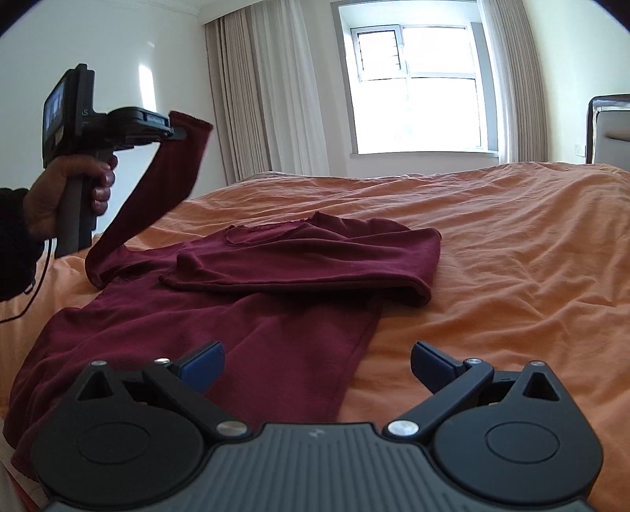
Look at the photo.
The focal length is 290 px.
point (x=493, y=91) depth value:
220 cm
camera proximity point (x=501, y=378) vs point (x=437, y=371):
point (x=501, y=378)
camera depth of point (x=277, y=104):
251 cm
